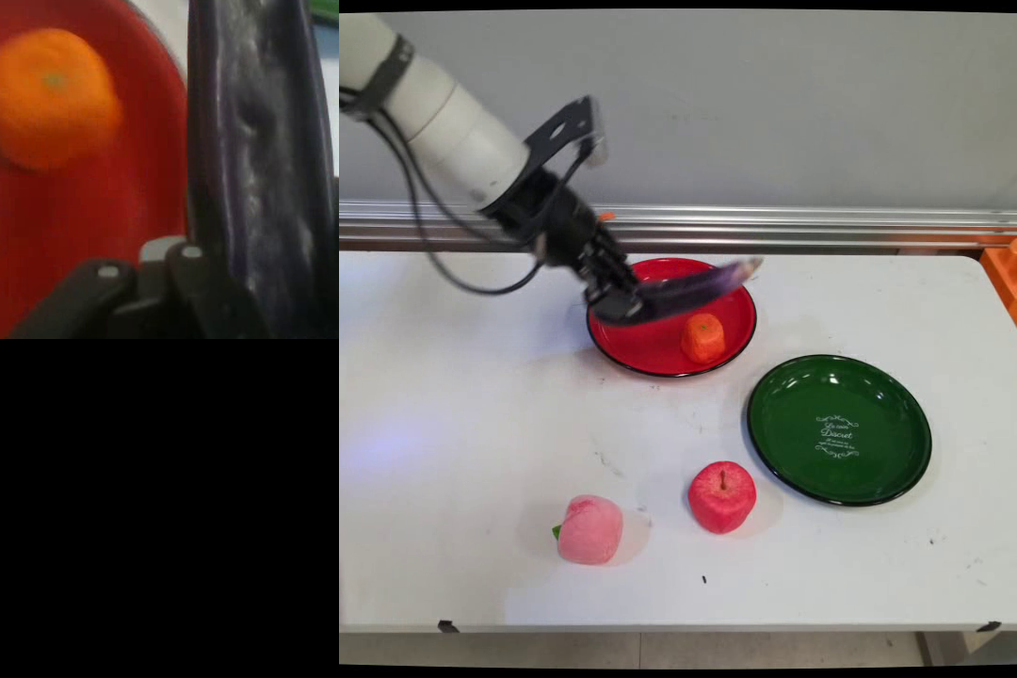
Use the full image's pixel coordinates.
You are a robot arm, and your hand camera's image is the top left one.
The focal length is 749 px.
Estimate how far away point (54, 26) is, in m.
0.39
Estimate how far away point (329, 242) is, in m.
0.16
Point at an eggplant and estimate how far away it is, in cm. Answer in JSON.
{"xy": [252, 84], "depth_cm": 16.9}
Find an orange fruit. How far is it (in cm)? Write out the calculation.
Pixel: (51, 94)
Endpoints: (25, 33), (70, 161)
Size in pixels = √((70 - 25)² + (161 - 33)²) = 136 px
True size ≈ 6.5 cm
Distance = focal length · true size / size in pixels = 749 · 6.5 / 136 = 35.8 cm
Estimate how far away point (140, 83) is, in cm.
37.2
